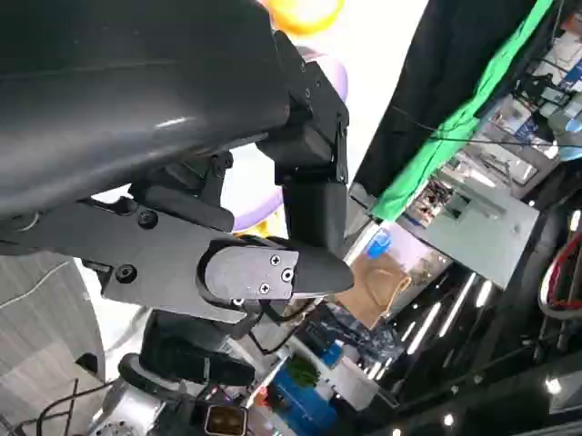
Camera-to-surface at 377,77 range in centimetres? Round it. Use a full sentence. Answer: From where the picture was taken, the surface at 377,77 is about 52 centimeters away.
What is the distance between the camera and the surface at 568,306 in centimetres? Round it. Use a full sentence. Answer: The surface at 568,306 has a depth from the camera of 345 centimeters.
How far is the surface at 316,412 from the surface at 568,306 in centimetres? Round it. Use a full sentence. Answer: The 3D distance between the surface at 316,412 and the surface at 568,306 comes to 388 centimeters.
